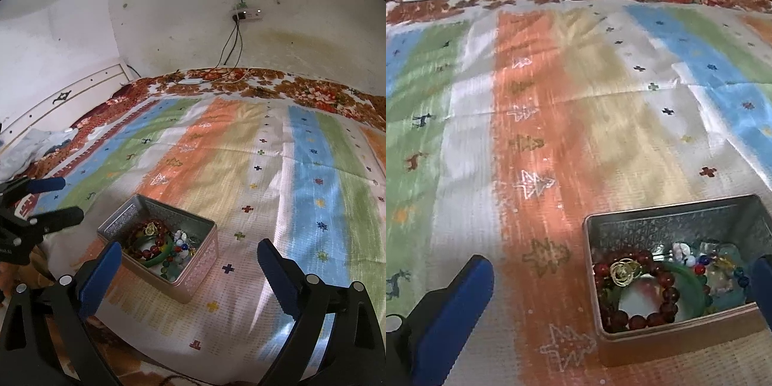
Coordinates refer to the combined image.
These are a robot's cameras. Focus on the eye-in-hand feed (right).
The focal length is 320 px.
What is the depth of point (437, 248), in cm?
24.6
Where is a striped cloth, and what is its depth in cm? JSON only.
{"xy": [397, 150], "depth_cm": 32.8}
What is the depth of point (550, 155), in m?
0.351
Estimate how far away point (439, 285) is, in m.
0.221
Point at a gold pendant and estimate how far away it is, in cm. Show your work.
Position in the image: (624, 270)
Endpoints: (612, 280), (637, 262)
Apparent size = sqrt((637 - 612)^2 + (280 - 262)^2) = 31 px
Physical size ≈ 2.5 cm
Distance from the camera = focal length * physical size / apparent size = 320 * 2.5 / 31 = 25.8 cm
